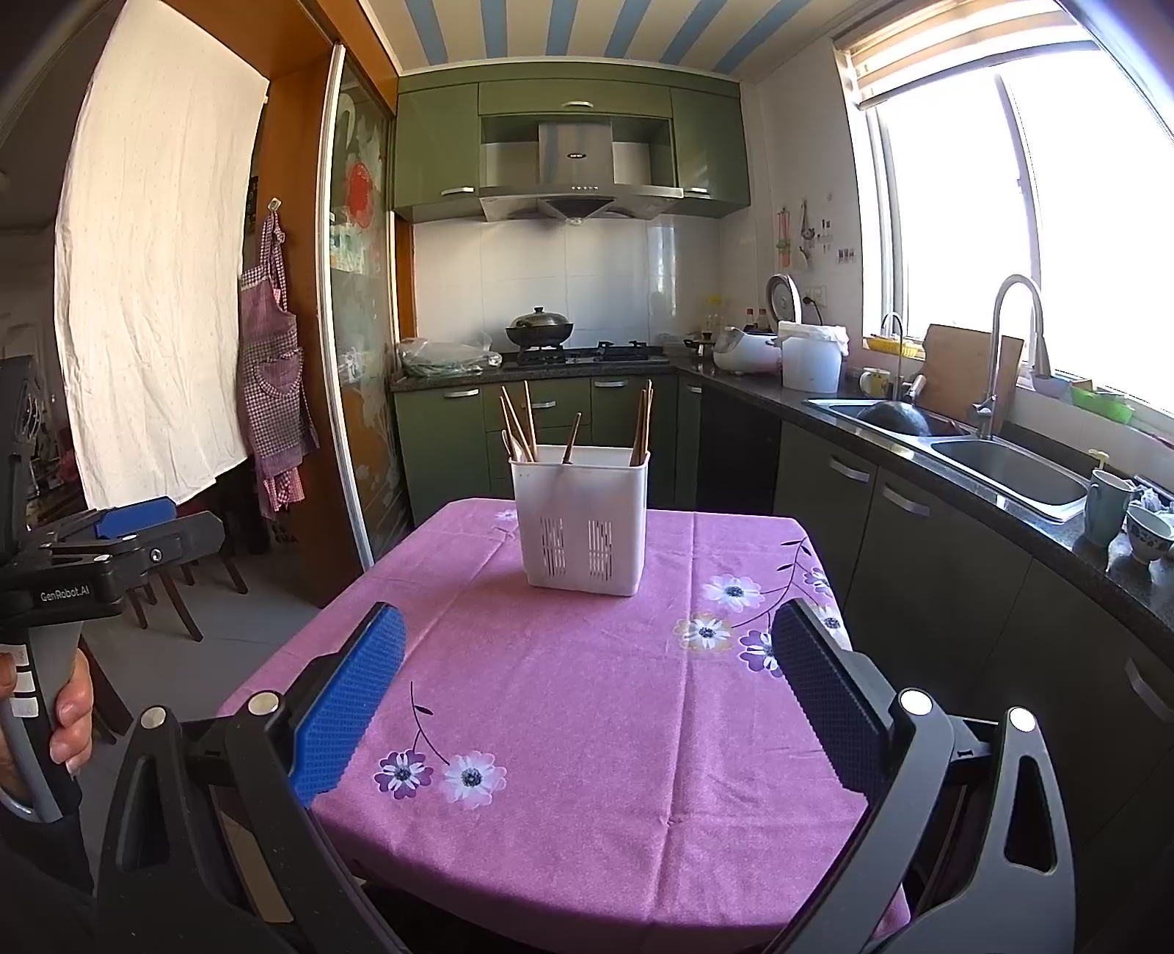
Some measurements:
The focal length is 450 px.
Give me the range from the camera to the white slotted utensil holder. The z-distance from the camera to the white slotted utensil holder is 18.5 inches.
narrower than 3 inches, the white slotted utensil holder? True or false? false
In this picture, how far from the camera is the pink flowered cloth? Along the camera's viewing axis, the pink flowered cloth is 13.8 inches out.
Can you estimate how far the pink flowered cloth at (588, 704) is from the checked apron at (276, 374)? As the crow flies, the checked apron to the pink flowered cloth is 54.0 inches.
